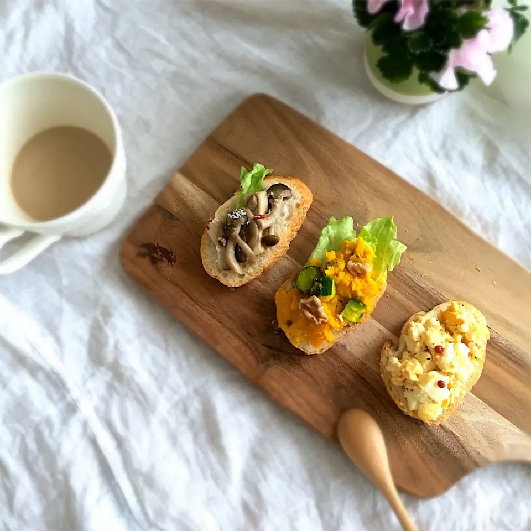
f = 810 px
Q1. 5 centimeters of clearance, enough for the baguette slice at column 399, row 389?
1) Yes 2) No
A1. 2)

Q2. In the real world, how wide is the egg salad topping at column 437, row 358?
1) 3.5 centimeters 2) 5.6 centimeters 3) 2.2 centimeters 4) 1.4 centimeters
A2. 2)

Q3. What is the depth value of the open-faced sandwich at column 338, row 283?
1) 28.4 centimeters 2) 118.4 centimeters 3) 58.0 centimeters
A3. 3)

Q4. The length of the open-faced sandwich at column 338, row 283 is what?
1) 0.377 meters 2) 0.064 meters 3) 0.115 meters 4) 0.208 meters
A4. 3)

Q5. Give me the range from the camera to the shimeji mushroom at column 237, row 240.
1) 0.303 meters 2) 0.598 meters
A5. 2)

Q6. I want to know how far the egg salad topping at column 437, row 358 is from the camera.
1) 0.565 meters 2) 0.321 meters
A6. 1)

